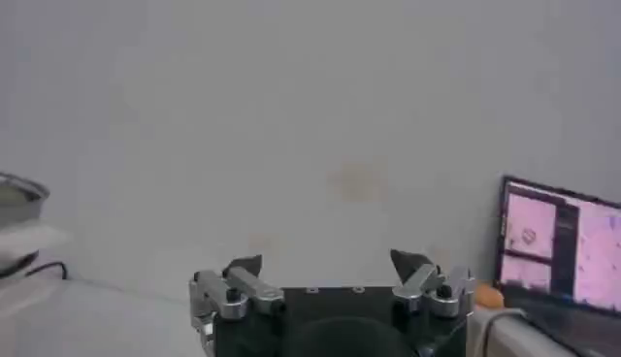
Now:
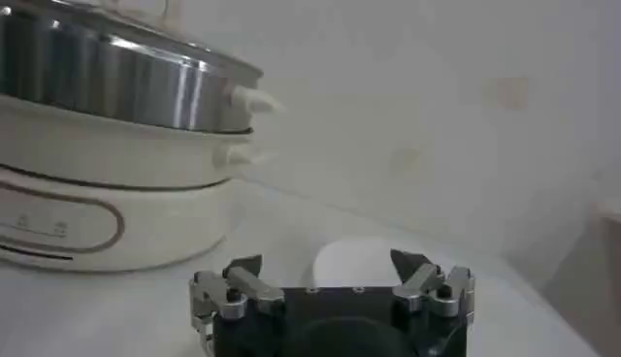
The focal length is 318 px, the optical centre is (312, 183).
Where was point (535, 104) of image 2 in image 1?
[374, 193]
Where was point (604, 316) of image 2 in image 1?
out of view
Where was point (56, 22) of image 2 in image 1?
out of view
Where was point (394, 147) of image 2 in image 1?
[248, 239]
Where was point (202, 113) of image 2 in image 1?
out of view
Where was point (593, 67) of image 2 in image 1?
[415, 160]
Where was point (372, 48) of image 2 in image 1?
[219, 142]
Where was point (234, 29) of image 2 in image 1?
[71, 120]
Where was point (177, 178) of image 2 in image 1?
out of view
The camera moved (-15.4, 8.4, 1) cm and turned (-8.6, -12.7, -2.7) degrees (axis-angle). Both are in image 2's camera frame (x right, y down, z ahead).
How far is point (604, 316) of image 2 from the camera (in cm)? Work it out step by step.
Match in image 1: out of view, so can't triangulate
Depth ~ 63.3 cm
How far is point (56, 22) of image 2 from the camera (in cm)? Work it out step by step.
Match in image 1: out of view, so can't triangulate
Depth ~ 22.2 cm
